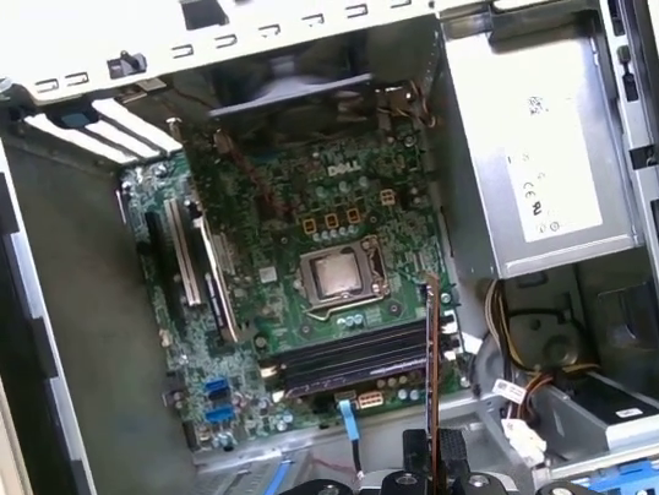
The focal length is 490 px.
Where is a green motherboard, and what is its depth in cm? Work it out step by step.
Location: (320, 232)
Edges: (152, 299), (440, 239)
Apparent size = sqrt((440 - 152)^2 + (299 - 239)^2) = 294 px
Real size ≈ 24.3 cm
Distance = focal length * real size / apparent size = 490 * 24.3 / 294 = 40.5 cm
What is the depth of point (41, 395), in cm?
24.7
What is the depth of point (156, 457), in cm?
35.2
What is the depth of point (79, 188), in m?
0.343
